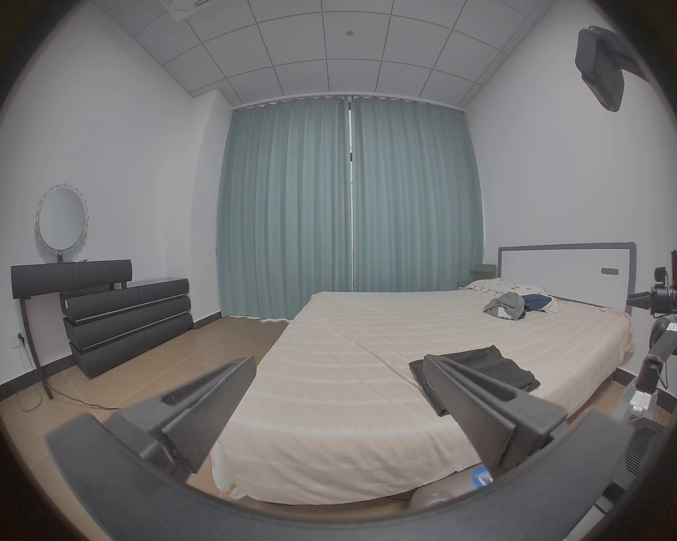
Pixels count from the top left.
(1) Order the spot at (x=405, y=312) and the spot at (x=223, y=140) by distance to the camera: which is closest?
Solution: the spot at (x=405, y=312)
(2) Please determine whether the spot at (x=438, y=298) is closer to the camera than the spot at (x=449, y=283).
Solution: yes
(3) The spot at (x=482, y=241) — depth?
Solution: approx. 1.92 metres
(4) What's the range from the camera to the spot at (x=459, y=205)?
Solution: approx. 1.88 metres
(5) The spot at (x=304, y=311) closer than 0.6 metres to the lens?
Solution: no
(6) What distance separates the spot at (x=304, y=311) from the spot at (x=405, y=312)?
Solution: approx. 0.58 metres
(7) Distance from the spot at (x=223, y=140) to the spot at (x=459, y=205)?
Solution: approx. 3.08 metres
